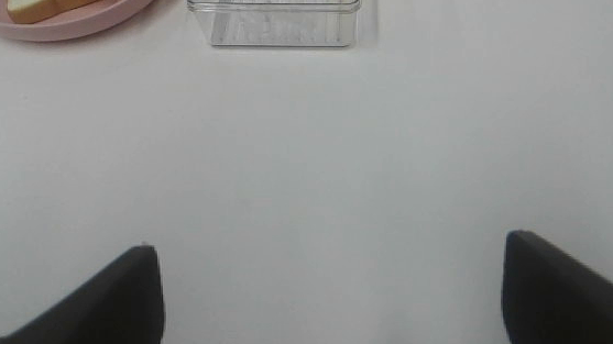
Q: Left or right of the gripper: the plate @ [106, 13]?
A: left
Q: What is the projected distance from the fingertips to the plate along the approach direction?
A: 35.0 cm
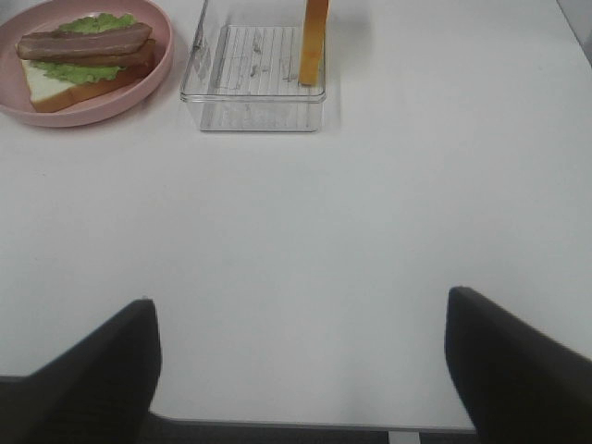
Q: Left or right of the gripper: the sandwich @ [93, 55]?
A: left
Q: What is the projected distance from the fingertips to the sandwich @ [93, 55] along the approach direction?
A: 38.6 cm
